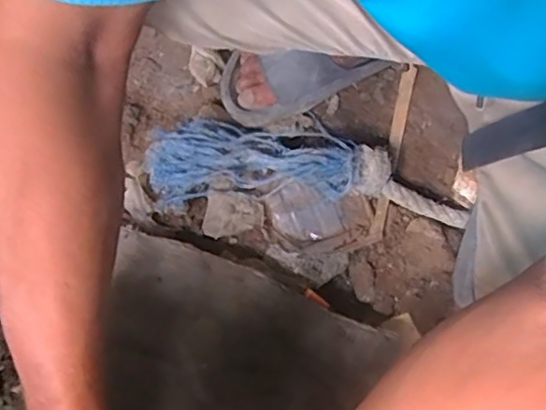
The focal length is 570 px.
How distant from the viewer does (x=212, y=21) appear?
0.387 m

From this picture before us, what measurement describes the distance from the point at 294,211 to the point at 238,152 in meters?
0.098

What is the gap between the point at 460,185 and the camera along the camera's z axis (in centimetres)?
70.4

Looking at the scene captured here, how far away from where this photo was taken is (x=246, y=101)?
0.722 meters

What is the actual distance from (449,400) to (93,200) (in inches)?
8.55

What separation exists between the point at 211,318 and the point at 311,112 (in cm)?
29.1

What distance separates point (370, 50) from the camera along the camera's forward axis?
1.633 feet

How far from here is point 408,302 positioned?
2.256 feet

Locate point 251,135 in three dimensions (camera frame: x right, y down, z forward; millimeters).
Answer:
(-25, -86, 706)

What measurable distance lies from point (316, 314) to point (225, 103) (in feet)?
0.932

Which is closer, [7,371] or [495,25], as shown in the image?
[495,25]

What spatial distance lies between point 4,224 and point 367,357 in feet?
1.424

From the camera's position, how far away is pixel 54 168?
0.312 m

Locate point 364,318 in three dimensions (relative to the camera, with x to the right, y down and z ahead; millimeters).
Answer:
(110, 137, 686)

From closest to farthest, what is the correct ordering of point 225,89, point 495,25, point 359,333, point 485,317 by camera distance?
point 485,317 < point 495,25 < point 359,333 < point 225,89

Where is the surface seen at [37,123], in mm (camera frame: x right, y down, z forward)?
(-119, -42, 299)

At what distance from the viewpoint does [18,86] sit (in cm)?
28.7

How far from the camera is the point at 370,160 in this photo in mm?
671

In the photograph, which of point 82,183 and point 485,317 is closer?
point 485,317

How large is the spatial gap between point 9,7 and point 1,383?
0.525 meters

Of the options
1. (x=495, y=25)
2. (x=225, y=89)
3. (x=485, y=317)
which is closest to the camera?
(x=485, y=317)

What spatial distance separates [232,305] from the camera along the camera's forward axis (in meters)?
0.663
